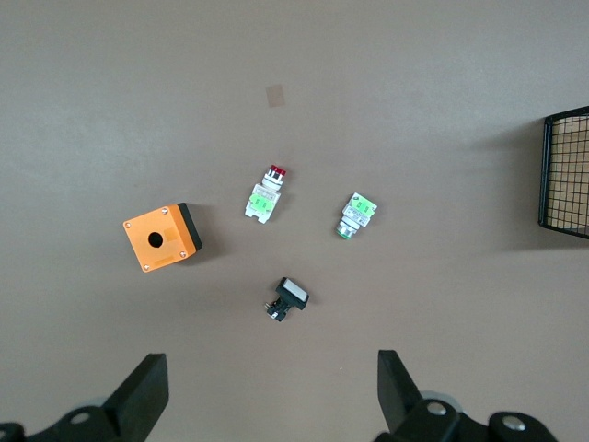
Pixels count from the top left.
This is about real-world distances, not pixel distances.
Question: Judging from the image, how far is pixel (173, 378) from pixel (67, 299)? No need to be exact.
Answer: 22 cm

Question: Tell me the distance from the viewpoint to pixel (33, 52). No need to be exact.
Answer: 53 cm

Question: Find the real distance, not the image one, between pixel (112, 179) and pixel (499, 322). No need to be exact.
Answer: 64 cm

Question: What depth does the camera see pixel (67, 299) at? No need to be exact.
Answer: 59 cm

Question: Which one is more distant from the lens: pixel (361, 106) or pixel (173, 378)?
Answer: Pixel (173, 378)

Question: What's the range from the camera to pixel (499, 322)? No need to be exact.
Answer: 55 cm

Question: Please report the distance between the lens and pixel (112, 179). No need to be exact.
Answer: 55 cm

Question: Along the viewing direction, how far away is pixel (63, 40)? No need to be exact.
Answer: 52 cm

